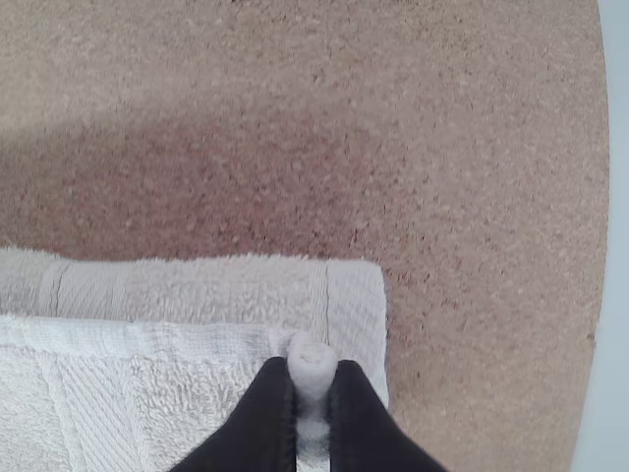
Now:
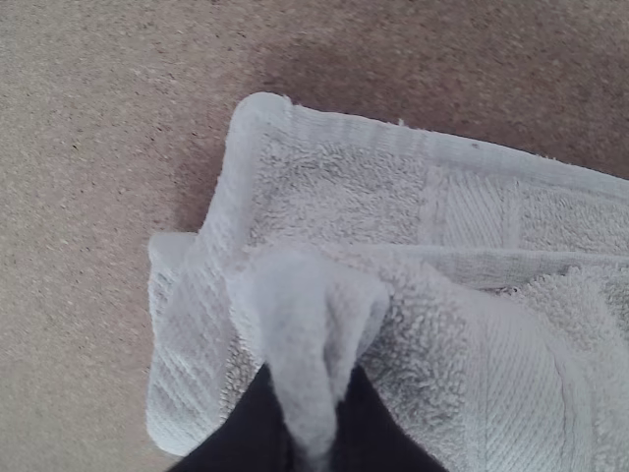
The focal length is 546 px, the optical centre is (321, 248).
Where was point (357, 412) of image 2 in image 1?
on the gripper
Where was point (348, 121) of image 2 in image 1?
out of view
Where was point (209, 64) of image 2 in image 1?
out of view
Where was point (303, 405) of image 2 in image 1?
moved
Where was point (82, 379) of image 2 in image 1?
out of view
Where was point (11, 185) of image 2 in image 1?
out of view
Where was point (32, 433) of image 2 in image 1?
out of view
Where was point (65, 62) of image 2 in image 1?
out of view
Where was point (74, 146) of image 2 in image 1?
out of view
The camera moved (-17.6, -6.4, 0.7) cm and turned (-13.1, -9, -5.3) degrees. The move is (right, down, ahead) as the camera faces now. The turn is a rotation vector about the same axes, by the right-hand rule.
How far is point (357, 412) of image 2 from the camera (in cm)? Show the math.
Same point in image 1: it moves with the camera, so can't triangulate
Depth ≈ 6.8 cm
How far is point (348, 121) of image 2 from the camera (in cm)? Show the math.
Same point in image 1: out of view, so can't triangulate
Depth ≈ 13.6 cm
